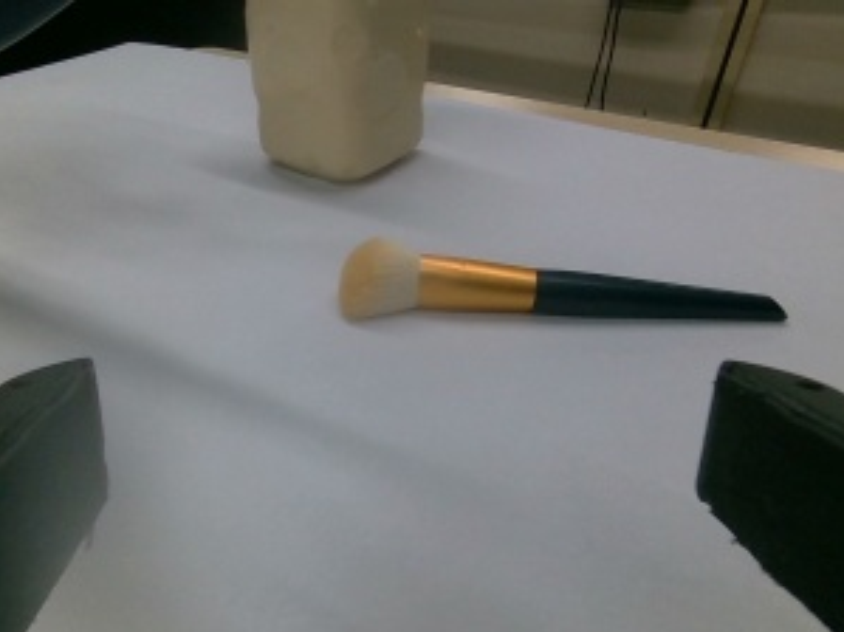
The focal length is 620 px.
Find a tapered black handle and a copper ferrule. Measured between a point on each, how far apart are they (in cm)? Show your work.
Tapered black handle: pixel (580, 294), depth ≈ 24.0 cm
Copper ferrule: pixel (461, 283), depth ≈ 24.3 cm
Difference in the image plane ≈ 4.6 cm
Depth difference = 24.3 − 24.0 = 0.3 cm
Distance = √(difference in the image plane² + depth difference²) = √(4.6² + 0.3²) = 4.6 cm
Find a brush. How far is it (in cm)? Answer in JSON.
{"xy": [396, 280], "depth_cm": 24.1}
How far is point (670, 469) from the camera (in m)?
0.184
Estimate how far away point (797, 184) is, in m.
0.334
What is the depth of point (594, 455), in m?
0.190
